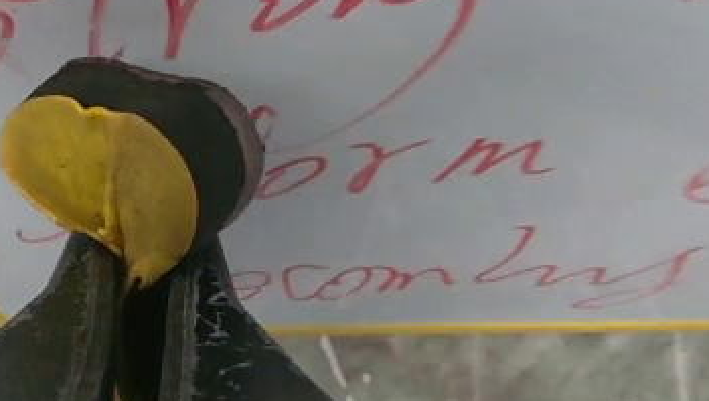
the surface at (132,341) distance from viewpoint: 0.091 m
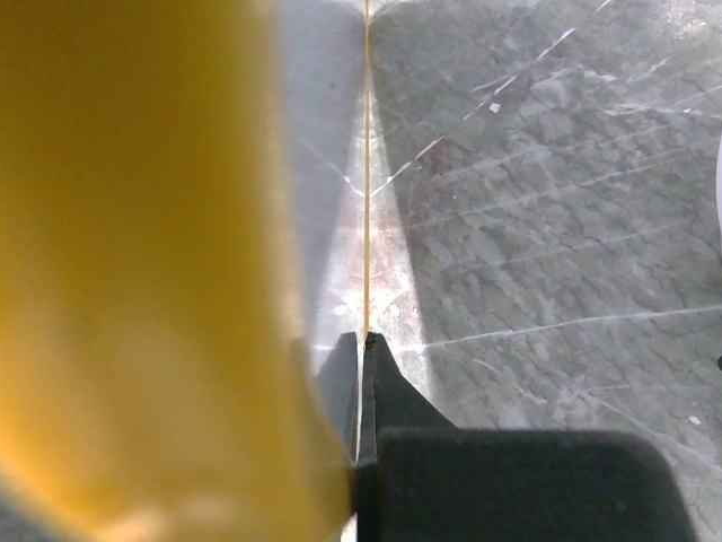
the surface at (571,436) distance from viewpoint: 0.035 m
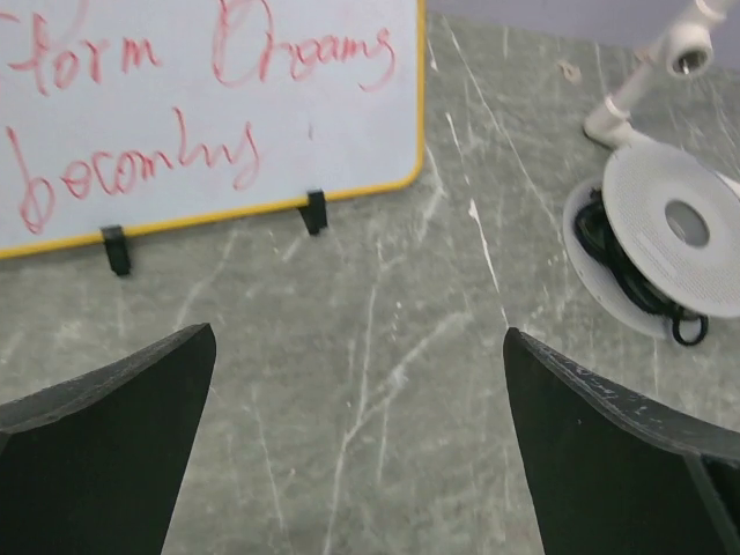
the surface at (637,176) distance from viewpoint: 0.488 m
